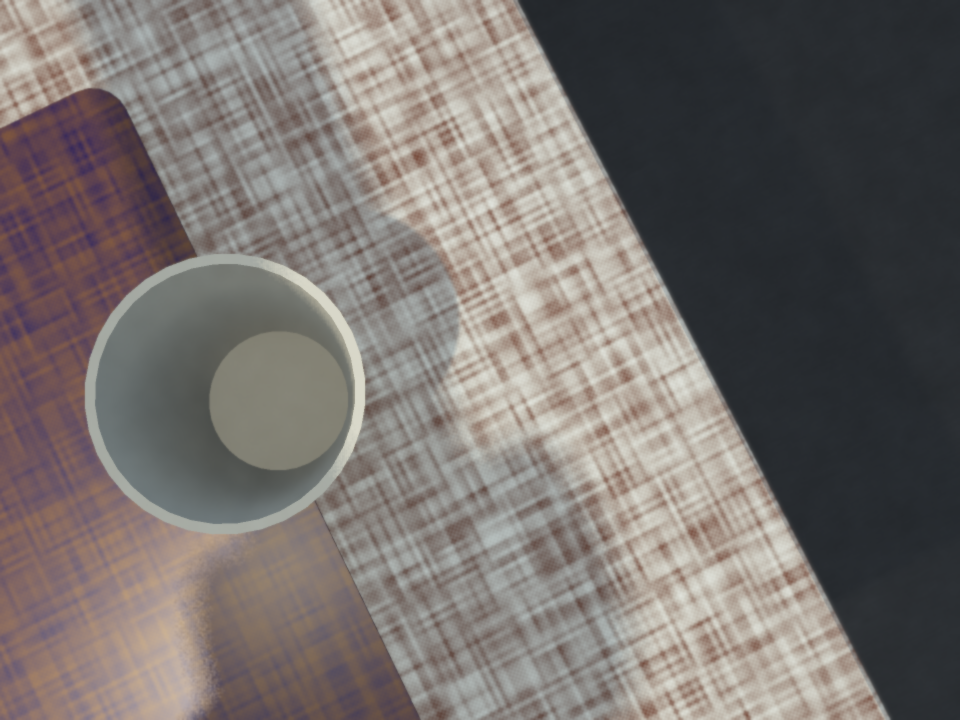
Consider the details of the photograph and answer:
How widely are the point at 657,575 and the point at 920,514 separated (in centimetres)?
101.3

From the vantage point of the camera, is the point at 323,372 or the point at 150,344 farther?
the point at 323,372

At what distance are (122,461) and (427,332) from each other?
0.423 ft

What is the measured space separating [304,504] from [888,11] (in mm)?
1256

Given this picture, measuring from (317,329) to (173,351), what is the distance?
0.048 meters

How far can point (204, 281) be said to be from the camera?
33.1 cm

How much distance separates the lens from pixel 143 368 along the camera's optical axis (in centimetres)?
34.4

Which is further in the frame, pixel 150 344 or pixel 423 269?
pixel 423 269

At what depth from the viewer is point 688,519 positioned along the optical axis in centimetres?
40.2

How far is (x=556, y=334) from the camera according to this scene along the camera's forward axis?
406 millimetres

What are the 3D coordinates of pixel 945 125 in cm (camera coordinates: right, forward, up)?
(57.2, 132.6, 28.8)

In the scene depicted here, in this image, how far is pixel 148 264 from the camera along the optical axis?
40.6cm

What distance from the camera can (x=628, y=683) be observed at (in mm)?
398

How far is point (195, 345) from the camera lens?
37.2 cm

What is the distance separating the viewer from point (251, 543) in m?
0.400

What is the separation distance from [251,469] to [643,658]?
0.160 metres

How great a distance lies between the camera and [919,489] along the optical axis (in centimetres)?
129.8

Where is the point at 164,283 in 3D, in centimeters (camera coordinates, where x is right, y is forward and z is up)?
(-9.3, 31.9, 2.3)

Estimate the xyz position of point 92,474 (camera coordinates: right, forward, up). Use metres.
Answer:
(-0.144, 0.401, -0.043)

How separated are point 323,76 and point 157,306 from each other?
0.130 metres
